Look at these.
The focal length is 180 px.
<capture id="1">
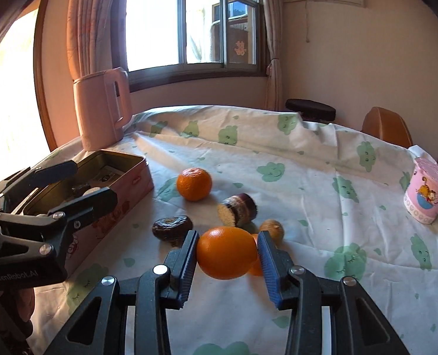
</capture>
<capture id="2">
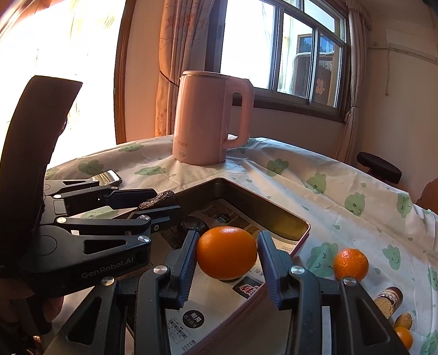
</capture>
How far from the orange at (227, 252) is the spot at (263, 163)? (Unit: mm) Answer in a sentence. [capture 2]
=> Going straight from the spot at (263, 163) to the orange at (227, 252) covers 326 millimeters.
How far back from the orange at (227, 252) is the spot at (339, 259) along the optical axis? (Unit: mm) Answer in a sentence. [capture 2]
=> The distance from the camera to the spot at (339, 259) minus the distance to the orange at (227, 252) comes out to 61 millimeters.
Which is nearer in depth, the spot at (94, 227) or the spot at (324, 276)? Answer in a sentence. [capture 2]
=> Comparing the spot at (94, 227) with the spot at (324, 276), the nearer to the camera is the spot at (94, 227).
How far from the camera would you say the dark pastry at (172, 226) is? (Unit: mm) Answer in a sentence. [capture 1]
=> The dark pastry at (172, 226) has a depth from the camera of 164 millimeters.
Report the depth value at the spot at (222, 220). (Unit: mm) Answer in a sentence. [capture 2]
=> Seen from the camera, the spot at (222, 220) lies at a depth of 245 millimeters.
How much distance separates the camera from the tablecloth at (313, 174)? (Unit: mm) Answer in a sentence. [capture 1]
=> The tablecloth at (313, 174) sits 268 millimeters from the camera.
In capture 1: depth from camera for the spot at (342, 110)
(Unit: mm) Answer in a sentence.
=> In camera coordinates, the spot at (342, 110) has a depth of 1774 millimeters.
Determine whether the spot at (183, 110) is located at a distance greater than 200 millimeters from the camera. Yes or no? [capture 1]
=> yes
